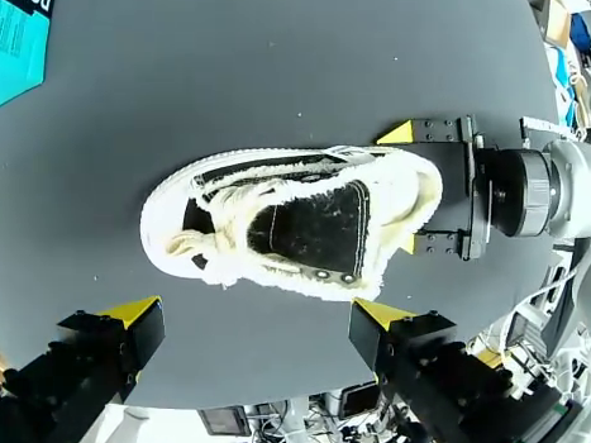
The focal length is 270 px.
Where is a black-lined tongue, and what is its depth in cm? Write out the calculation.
Location: (319, 232)
Opposite edges: (263, 210), (366, 230)
Size in pixels = √((366 − 263)² + (230 − 210)²) = 105 px
Physical size ≈ 6.3 cm
Distance = focal length × physical size ÷ size in pixels = 270 × 6.3 ÷ 105 = 16.2 cm
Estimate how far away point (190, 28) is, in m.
0.206
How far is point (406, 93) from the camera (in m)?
0.226
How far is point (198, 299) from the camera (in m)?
0.260
